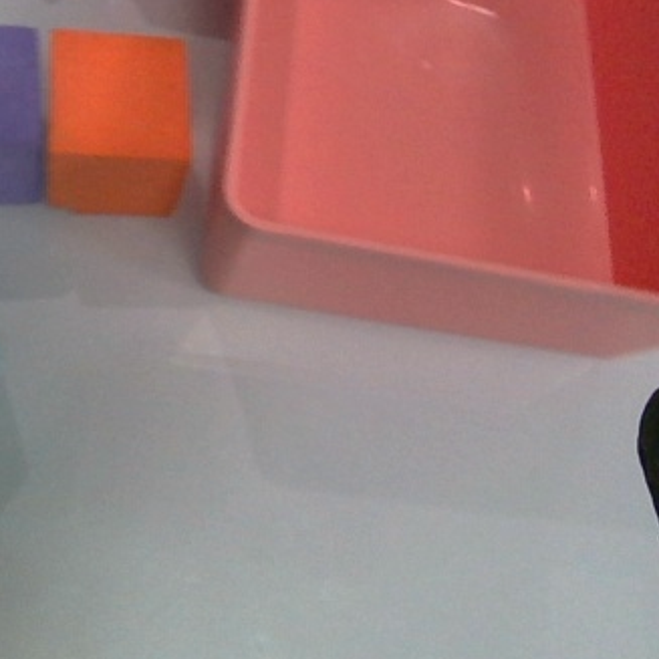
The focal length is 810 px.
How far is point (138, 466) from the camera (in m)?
0.343
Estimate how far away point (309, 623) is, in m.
0.334
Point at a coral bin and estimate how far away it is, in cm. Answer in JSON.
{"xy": [494, 132], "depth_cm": 45.7}
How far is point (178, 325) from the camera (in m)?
0.371
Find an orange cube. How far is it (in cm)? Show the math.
Location: (117, 85)
Opposite edges: (116, 212), (123, 34)
Size in pixels = sqrt((123 - 116)^2 + (212 - 34)^2) = 178 px
Real size: about 8.0 cm
Distance = focal length * real size / size in pixels = 810 * 8.0 / 178 = 36.4 cm
